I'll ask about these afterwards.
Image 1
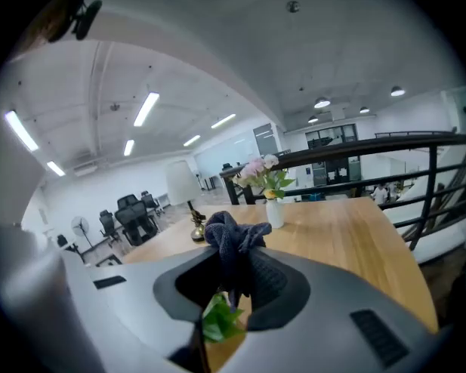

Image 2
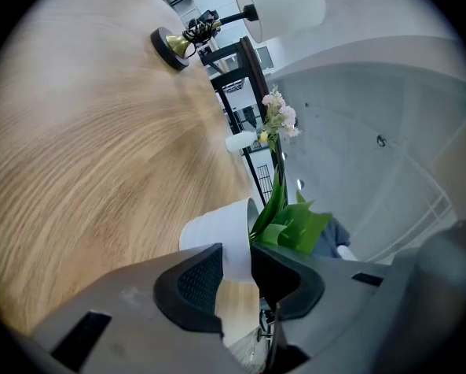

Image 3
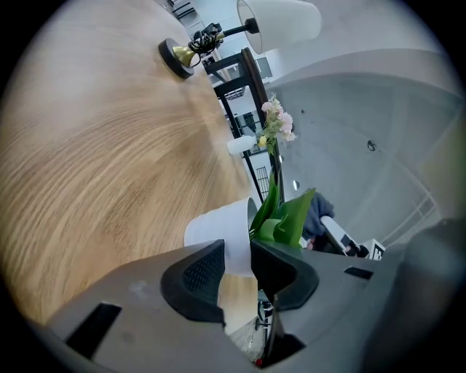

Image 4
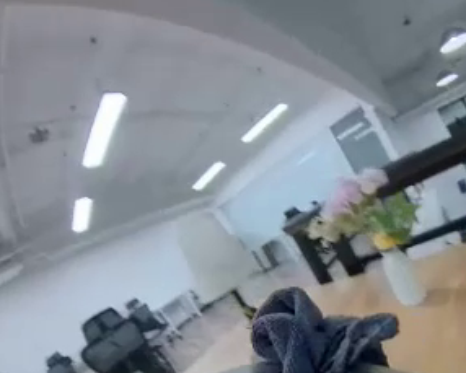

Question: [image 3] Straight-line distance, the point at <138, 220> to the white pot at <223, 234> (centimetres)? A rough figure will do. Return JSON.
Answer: {"value_cm": 9}

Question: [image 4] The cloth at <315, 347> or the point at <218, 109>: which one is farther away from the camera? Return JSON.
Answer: {"value": "point at <218, 109>"}

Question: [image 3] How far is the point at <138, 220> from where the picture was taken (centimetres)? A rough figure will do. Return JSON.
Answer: {"value_cm": 9}

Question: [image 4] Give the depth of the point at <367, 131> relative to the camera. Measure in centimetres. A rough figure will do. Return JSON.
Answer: {"value_cm": 444}

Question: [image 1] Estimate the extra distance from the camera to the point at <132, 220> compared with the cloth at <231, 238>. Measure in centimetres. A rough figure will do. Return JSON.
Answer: {"value_cm": 129}

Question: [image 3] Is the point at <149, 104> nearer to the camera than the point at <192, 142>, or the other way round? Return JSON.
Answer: {"value": "point at <149, 104>"}

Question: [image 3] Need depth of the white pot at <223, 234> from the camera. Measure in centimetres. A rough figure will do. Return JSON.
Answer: {"value_cm": 11}

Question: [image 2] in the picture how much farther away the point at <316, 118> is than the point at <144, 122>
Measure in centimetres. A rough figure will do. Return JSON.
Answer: {"value_cm": 306}

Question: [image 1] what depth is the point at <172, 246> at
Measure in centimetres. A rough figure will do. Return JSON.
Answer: {"value_cm": 52}

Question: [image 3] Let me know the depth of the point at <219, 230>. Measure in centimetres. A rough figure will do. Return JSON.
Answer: {"value_cm": 11}

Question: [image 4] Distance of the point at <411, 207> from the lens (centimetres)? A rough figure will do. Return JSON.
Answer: {"value_cm": 38}

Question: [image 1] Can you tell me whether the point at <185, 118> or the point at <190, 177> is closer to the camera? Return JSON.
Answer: {"value": "point at <190, 177>"}

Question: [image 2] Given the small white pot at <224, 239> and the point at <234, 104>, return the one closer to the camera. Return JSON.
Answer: {"value": "small white pot at <224, 239>"}

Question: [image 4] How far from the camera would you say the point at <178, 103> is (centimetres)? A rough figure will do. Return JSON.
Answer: {"value_cm": 425}

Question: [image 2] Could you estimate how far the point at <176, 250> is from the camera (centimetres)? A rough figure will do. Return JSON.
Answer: {"value_cm": 13}

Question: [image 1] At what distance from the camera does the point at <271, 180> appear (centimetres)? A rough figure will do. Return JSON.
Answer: {"value_cm": 42}

